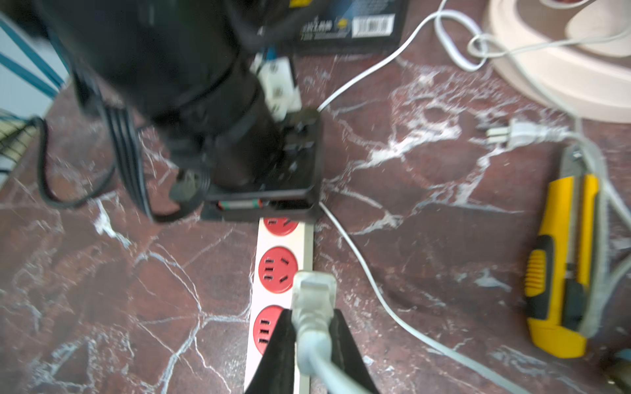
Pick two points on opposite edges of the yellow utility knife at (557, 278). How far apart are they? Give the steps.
Real span ≈ 15.9 cm
Edges: (552, 354), (568, 146)
Apparent span = √((568 − 552)² + (354 − 146)²) = 209 px
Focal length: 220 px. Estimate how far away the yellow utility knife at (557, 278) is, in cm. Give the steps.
Distance from the camera = focal length × real span ÷ apparent span = 220 × 15.9 ÷ 209 = 16.7 cm
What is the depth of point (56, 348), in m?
0.247
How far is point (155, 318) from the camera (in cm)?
23.4
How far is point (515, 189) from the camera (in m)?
0.204
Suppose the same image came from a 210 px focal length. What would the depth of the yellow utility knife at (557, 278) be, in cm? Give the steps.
Distance from the camera = focal length × real span ÷ apparent span = 210 × 15.9 ÷ 209 = 16.0 cm
